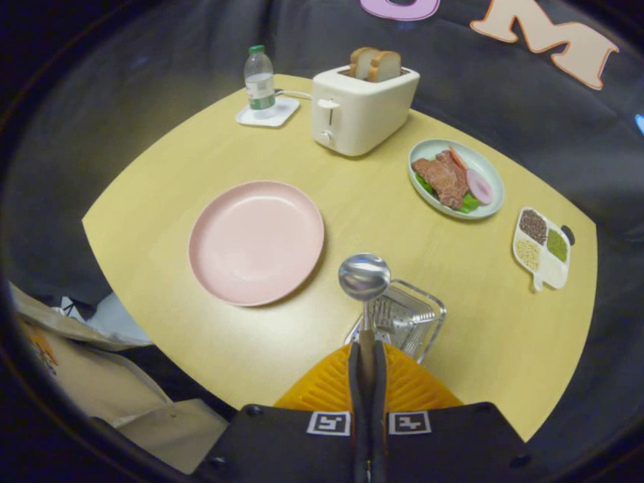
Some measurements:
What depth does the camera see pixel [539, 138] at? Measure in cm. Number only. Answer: 38
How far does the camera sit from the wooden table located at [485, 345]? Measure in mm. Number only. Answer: 283
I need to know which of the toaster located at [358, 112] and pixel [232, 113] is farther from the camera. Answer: pixel [232, 113]
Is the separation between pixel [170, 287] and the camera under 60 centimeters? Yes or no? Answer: Yes
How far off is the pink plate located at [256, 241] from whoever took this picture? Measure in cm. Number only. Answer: 38
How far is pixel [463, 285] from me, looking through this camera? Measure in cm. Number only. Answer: 33
